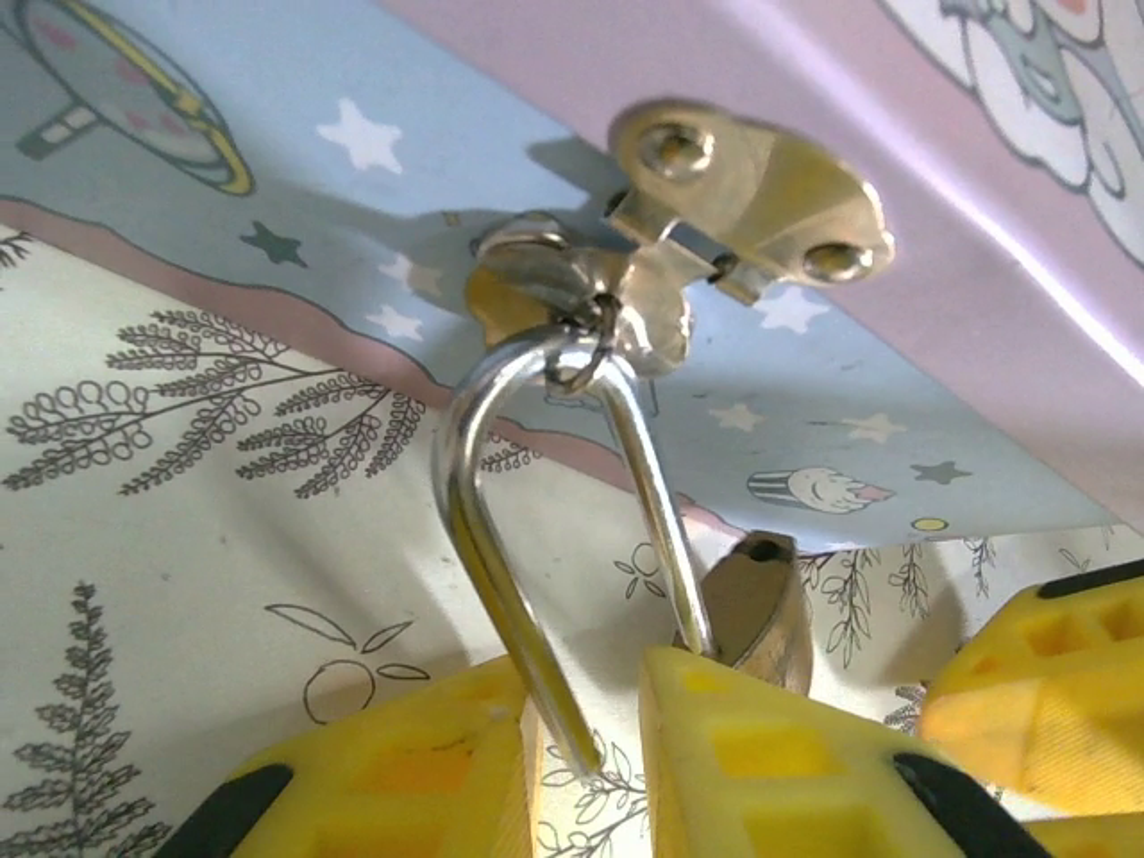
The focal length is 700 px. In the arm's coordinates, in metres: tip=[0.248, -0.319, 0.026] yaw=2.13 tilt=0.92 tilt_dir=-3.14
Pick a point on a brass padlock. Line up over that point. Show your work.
Brass padlock: pixel (753, 590)
Spot straight below the gripper: (551, 681)
Offset right in the image ≈ 0.023 m
Offset up in the image ≈ 0.013 m
Image right, in the arm's axes = (cos(yaw), sin(yaw)) = (cos(2.13), sin(2.13)) = (-0.531, 0.848)
Image up, in the arm's axes = (-sin(yaw), cos(yaw)) = (-0.848, -0.531)
Move = offset right * image right + offset up * image up = 0.023 * (-0.531, 0.848) + 0.013 * (-0.848, -0.531) = (-0.023, 0.013) m
New position = tip + move = (0.248, -0.319) + (-0.023, 0.013) = (0.225, -0.306) m
Length of the move = sqrt((-0.023)^2 + 0.013^2) = 0.026 m
Already lined up (within 0.02 m)? 0.026 >= 0.02, so no
